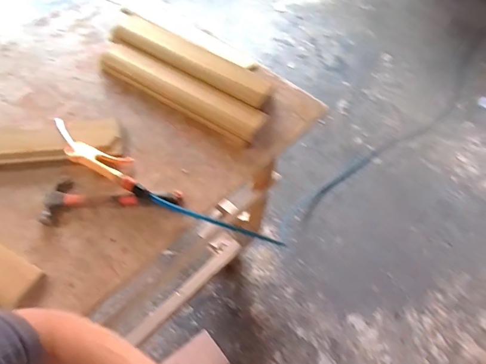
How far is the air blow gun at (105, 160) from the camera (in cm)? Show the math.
Opposite edges: (54, 118), (143, 193)
Actual size ≈ 25.0 cm
Size in pixels = sqrt((143 - 54)^2 + (193 - 118)^2) = 116 px
Focal length ≈ 400 px
Depth = focal length * actual size / size in pixels = 400 * 25.0 / 116 = 86.2 cm
